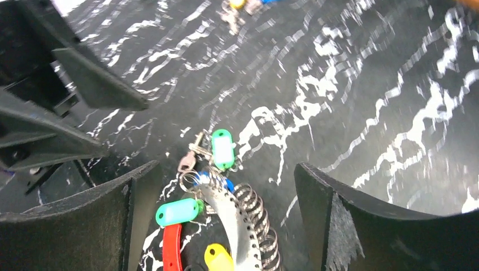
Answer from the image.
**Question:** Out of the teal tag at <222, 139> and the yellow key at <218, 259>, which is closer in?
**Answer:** The yellow key, by the look of it.

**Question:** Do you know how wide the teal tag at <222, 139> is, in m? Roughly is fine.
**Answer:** Maybe 0.02 meters.

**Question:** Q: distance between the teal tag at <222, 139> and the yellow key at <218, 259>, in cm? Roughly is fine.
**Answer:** The distance is about 12 centimeters.

